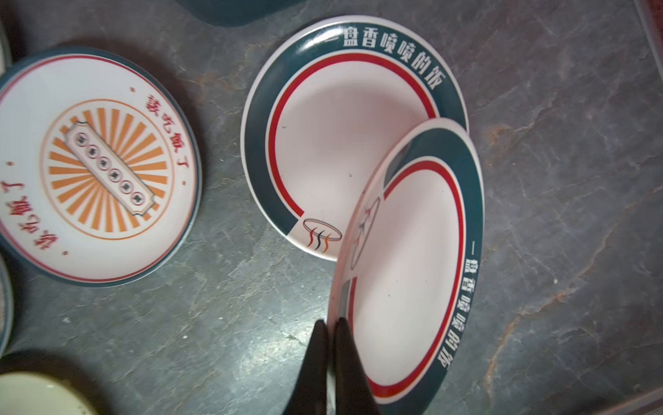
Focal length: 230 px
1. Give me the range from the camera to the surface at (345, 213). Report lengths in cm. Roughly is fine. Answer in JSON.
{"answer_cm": 20}
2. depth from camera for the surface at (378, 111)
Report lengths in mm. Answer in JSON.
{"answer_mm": 198}
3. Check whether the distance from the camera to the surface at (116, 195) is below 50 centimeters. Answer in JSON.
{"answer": true}
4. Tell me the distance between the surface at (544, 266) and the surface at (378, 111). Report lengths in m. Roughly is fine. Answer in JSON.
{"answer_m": 0.20}
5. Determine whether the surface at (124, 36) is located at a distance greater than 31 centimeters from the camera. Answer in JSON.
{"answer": false}
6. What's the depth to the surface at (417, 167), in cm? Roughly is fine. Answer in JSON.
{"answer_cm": 13}
